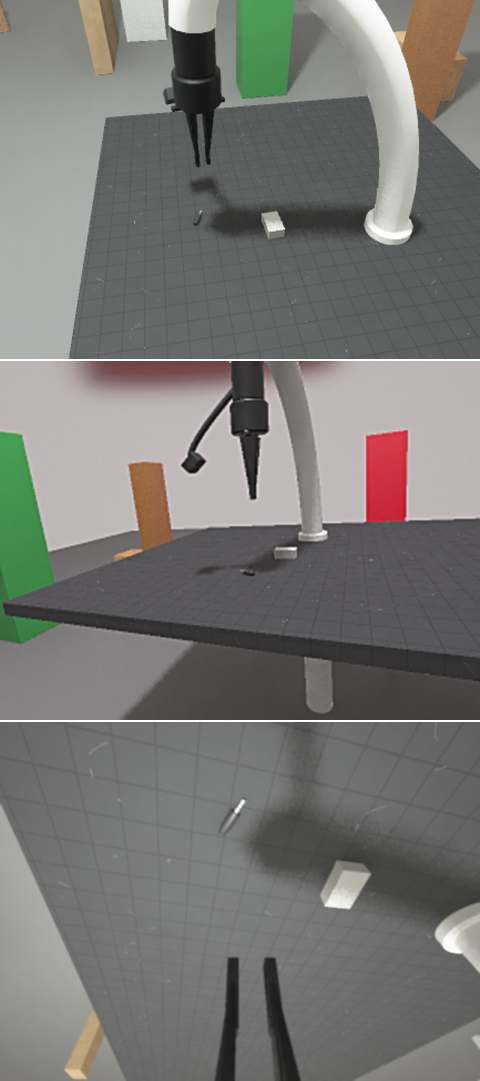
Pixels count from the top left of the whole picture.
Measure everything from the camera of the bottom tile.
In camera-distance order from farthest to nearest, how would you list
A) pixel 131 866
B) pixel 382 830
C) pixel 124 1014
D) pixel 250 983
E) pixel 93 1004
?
1. pixel 124 1014
2. pixel 93 1004
3. pixel 250 983
4. pixel 131 866
5. pixel 382 830

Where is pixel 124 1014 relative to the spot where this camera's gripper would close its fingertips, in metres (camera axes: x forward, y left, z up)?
(0.385, 0.263, -0.222)

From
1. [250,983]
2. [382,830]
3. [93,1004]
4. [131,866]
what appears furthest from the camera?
[93,1004]

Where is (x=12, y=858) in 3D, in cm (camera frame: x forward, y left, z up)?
(92.5, 92.6, 17.8)

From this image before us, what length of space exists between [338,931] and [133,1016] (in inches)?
18.86

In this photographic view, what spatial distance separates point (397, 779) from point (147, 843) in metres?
0.252

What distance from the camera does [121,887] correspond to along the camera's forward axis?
28.1cm

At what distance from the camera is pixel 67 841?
24.1 cm

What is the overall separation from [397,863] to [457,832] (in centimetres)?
6.2

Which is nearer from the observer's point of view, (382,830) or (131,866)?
(382,830)

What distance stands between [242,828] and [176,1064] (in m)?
0.828

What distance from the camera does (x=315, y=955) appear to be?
37.7cm

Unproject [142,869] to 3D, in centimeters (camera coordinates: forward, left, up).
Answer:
(26.5, 11.4, 3.8)

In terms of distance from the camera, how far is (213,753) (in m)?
0.193

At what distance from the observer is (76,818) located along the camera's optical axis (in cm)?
22.6

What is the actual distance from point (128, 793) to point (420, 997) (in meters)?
0.630

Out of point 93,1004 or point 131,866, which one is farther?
point 93,1004

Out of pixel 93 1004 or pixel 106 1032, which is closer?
pixel 93 1004

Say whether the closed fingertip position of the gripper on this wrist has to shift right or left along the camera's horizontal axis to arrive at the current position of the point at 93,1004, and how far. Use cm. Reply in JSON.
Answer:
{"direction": "left", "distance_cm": 31.3}

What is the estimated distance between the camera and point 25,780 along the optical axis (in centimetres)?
20.3

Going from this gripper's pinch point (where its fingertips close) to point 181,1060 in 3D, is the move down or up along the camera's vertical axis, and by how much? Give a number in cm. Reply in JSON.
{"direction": "down", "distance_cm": 46.9}

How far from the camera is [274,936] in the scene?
345 mm

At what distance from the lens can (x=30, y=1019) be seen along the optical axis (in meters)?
1.883

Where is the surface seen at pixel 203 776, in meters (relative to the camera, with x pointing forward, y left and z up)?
(0.204, 0.033, 0.112)

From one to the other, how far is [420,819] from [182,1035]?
25.74 inches

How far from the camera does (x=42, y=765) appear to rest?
0.644ft

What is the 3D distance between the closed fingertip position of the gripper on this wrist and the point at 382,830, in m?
0.214
